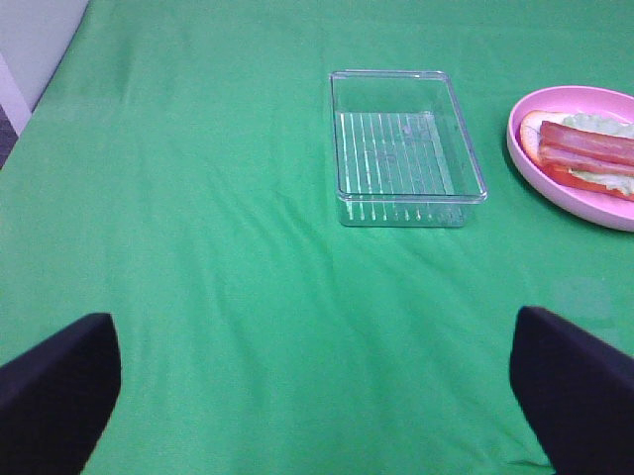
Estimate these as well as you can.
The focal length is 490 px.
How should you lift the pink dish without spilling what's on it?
Grip the rim firmly and keep it level.
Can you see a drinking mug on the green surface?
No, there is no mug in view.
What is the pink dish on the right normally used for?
It is normally used for holding or serving food.
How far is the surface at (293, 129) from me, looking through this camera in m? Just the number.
0.555
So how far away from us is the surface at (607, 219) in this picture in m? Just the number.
0.461
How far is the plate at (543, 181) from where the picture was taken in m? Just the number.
0.482
